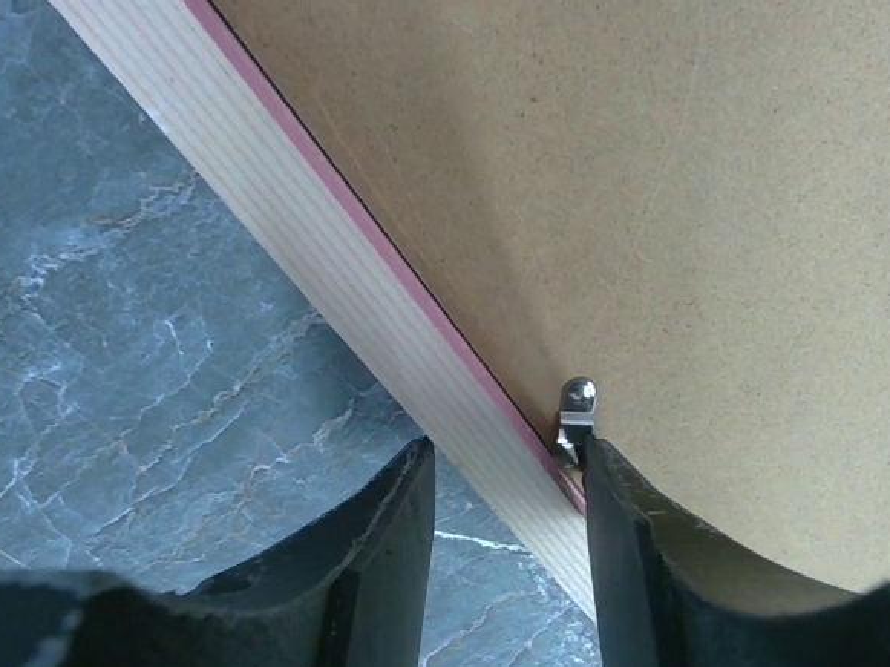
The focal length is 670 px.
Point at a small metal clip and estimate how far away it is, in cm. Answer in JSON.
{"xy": [578, 402], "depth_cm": 14.3}
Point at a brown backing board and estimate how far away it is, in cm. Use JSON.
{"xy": [786, 213], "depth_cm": 12.9}
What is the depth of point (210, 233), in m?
0.128
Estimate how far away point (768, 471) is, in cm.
16.1
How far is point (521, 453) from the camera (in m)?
0.139
